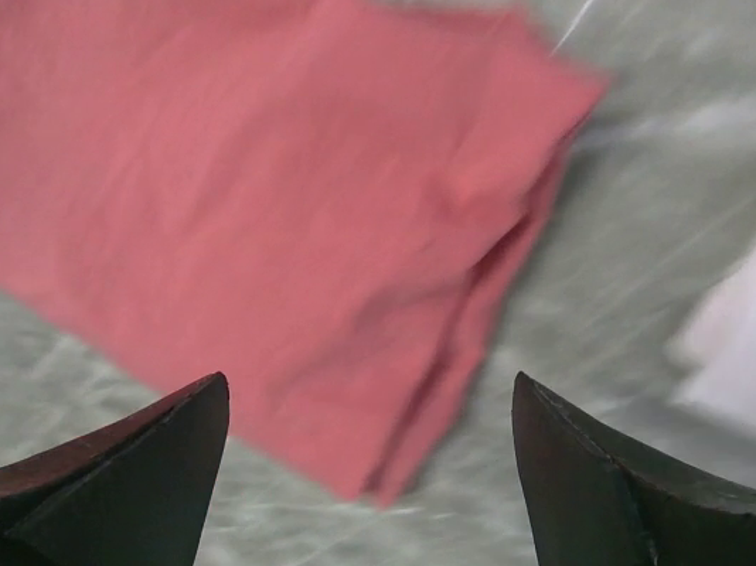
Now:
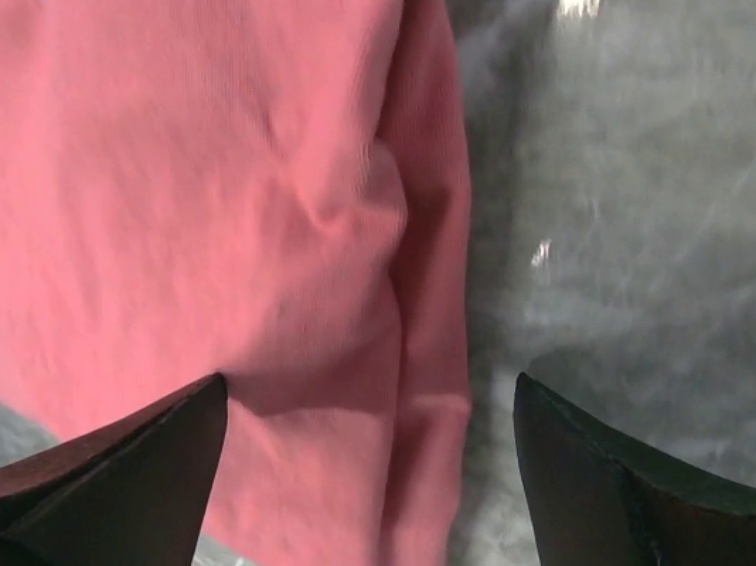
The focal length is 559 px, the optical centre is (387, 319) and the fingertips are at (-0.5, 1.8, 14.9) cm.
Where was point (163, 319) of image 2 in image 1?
[287, 239]
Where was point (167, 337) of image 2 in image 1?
[283, 253]
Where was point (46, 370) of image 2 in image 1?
[96, 256]
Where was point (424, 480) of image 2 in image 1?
[435, 400]
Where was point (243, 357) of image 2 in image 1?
[367, 276]
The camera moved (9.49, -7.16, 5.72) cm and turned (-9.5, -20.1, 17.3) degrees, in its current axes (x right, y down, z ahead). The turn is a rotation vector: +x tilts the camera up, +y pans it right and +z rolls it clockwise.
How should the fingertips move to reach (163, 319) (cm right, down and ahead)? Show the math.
Match in image 1: (287, 239)
Lens distortion: small
Corrected for the turn = (287, 239) rotated by (9.5, 20.1, -17.3) degrees = (448, 148)
Shift in x = 448 − 163 = 285 px
Pixels from centre = 448 − 387 = 61 px
Depth = (focal length × move right − pixels from centre × move ahead) ÷ shift = (559 × 9.49 − 61 × 5.72) ÷ 285 = (5304.91 − 348.92) ÷ 285 = 4955.99 ÷ 285 = 17.4 cm
Right of the camera = (x − centre x) × depth ÷ focal length = (163 − 387) × 17.4 ÷ 559 = -7.0 cm
Down from the camera = (y − centre y) × depth ÷ focal length = (319 − 319) × 17.4 ÷ 559 = 0.0 cm
Offset = (right, down, depth) − fingertips = (-7.0, 0.0, 17.4) − (-0.5, 1.8, 14.9) = (-6.5, -1.8, 2.5) cm
Would closing now pinch that exact spot? no
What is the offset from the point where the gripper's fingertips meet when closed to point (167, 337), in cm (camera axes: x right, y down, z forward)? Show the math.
Match in image 1: (283, 253)
Lens distortion: small
Corrected for the turn = (283, 253) rotated by (9.5, 20.1, -17.3) degrees = (449, 163)
Shift in x = 449 − 167 = 282 px
Pixels from centre = 449 − 387 = 62 px
Depth = (focal length × move right − pixels from centre × move ahead) ÷ shift = (559 × 9.49 − 62 × 5.72) ÷ 282 = (5304.91 − 354.64) ÷ 282 = 4950.27 ÷ 282 = 17.6 cm
Right of the camera = (x − centre x) × depth ÷ focal length = (167 − 387) × 17.6 ÷ 559 = -6.9 cm
Down from the camera = (y − centre y) × depth ÷ focal length = (337 − 319) × 17.6 ÷ 559 = 0.6 cm
Offset = (right, down, depth) − fingertips = (-6.9, 0.6, 17.6) − (-0.5, 1.8, 14.9) = (-6.4, -1.2, 2.7) cm
Would closing now pinch that exact spot? no
